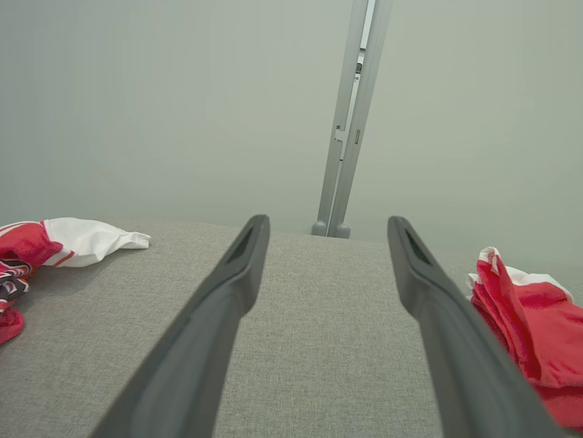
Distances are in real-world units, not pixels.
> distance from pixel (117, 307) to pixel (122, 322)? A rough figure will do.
Looks like 2 cm.
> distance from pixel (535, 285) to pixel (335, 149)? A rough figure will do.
Looks like 53 cm.
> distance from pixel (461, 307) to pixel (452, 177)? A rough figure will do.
Looks like 82 cm.
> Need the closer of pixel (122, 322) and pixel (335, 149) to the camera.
Pixel (122, 322) is closer.
